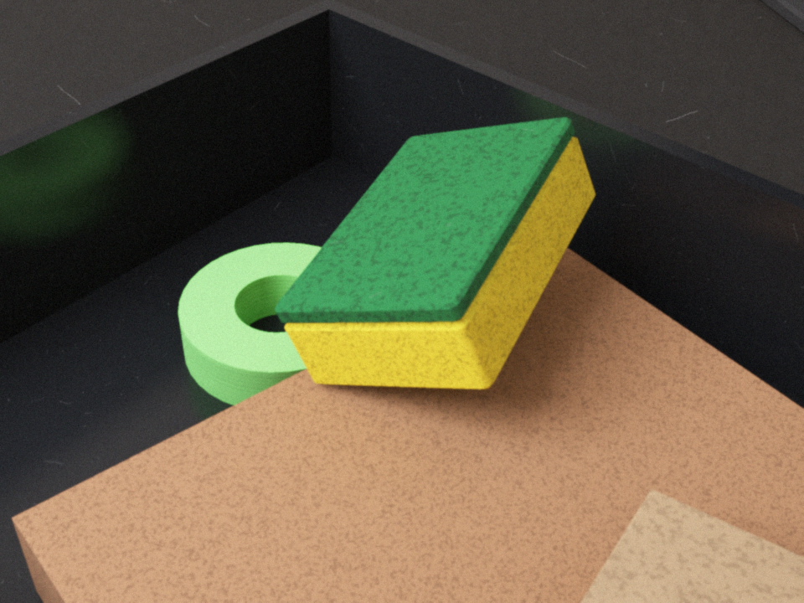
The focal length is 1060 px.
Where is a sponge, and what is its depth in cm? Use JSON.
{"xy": [441, 259], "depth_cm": 29.4}
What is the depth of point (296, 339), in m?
0.311
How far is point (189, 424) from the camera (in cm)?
35.7
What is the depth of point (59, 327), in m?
0.392
